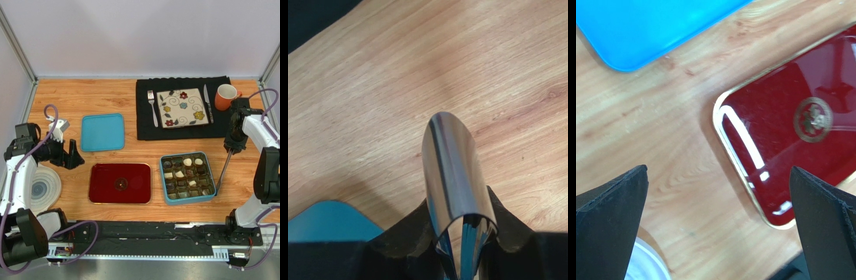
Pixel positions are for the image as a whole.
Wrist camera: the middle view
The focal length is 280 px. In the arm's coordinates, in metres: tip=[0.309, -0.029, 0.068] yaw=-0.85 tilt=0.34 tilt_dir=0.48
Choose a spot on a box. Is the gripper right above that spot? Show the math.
Box: pixel (323, 222)
Going straight down, the gripper lands at: (454, 141)
Gap right in the picture: about -0.095 m
Gap up in the picture: about -0.049 m
Picture right, in the arm's axes = (cos(yaw), sin(yaw)) = (cos(-0.85), sin(-0.85)) = (0.660, -0.751)
Picture up, in the arm's axes = (-sin(yaw), cos(yaw)) = (0.751, 0.660)
Move = gap right * picture right + gap up * picture up = -0.095 * (0.660, -0.751) + (-0.049) * (0.751, 0.660) = (-0.099, 0.039) m
Goal = tip + move = (0.309, -0.029) + (-0.099, 0.039) = (0.210, 0.010) m
Length of the move = sqrt((-0.099)^2 + 0.039^2) = 0.106 m
Lined up (within 0.02 m)? 0.106 >= 0.02, so no
